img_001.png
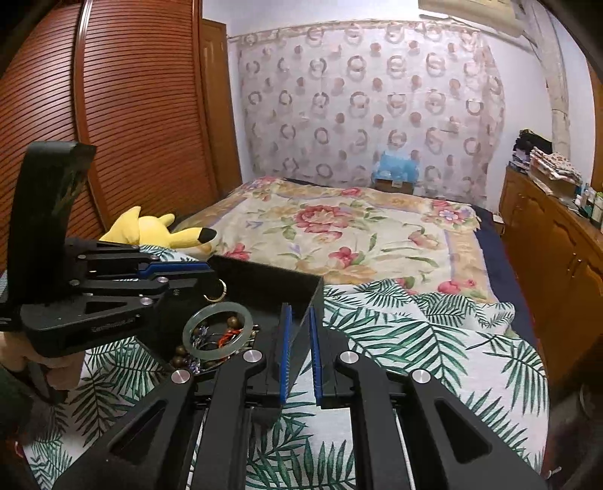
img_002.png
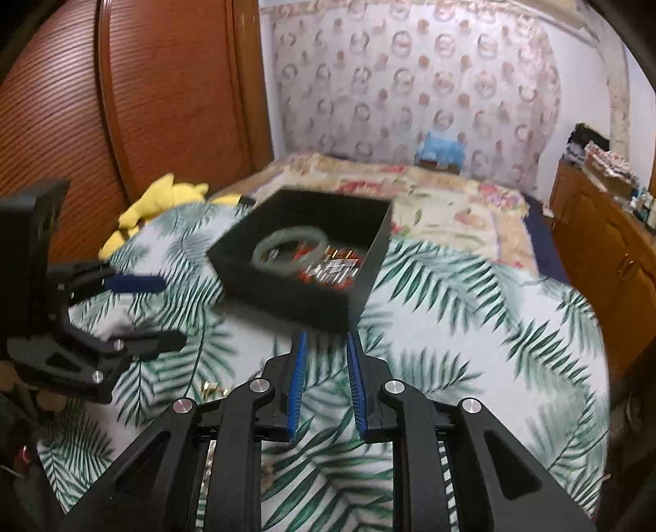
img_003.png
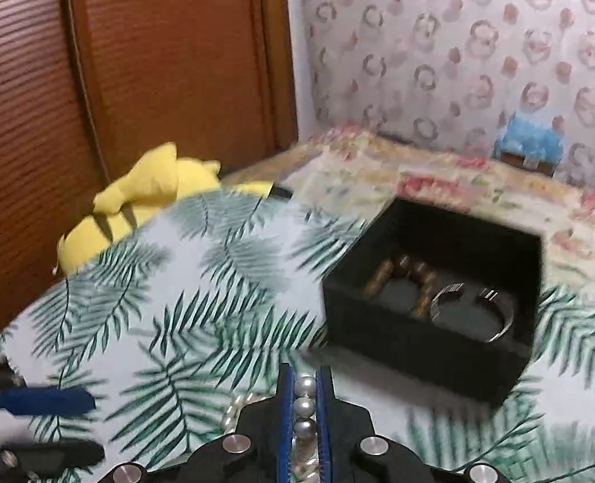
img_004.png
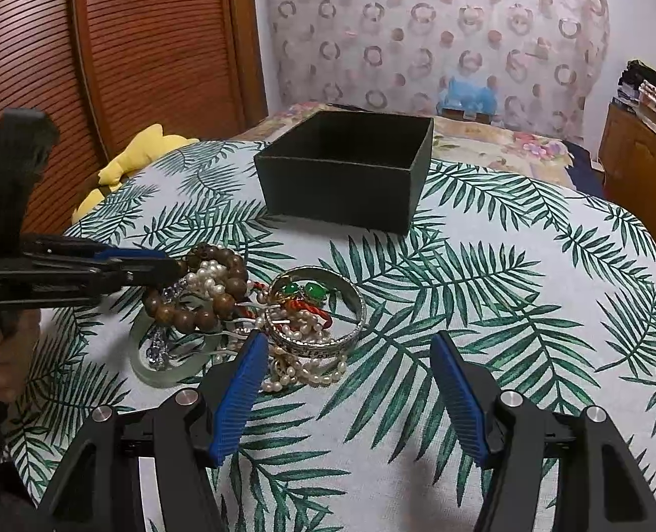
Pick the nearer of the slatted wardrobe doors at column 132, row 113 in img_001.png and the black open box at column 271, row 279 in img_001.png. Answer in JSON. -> {"estimate": "black open box"}
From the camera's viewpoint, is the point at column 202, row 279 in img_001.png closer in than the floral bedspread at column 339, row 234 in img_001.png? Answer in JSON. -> {"estimate": true}
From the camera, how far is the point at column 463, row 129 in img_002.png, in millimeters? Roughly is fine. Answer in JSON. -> {"estimate_mm": 1443}
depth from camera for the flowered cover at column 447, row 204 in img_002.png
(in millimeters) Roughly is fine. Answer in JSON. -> {"estimate_mm": 938}
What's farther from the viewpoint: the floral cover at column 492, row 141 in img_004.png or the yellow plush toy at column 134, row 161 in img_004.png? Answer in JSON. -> {"estimate": "floral cover"}
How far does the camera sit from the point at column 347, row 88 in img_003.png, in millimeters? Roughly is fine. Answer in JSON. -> {"estimate_mm": 2108}
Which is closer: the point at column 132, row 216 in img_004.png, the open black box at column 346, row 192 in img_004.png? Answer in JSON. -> {"estimate": "open black box at column 346, row 192 in img_004.png"}
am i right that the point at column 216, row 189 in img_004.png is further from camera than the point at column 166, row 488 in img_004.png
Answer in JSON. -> {"estimate": true}
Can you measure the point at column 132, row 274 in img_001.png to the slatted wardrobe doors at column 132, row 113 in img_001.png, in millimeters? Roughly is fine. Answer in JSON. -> {"estimate_mm": 1015}
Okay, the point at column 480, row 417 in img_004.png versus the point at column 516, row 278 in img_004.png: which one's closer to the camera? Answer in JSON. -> {"estimate": "point at column 480, row 417 in img_004.png"}
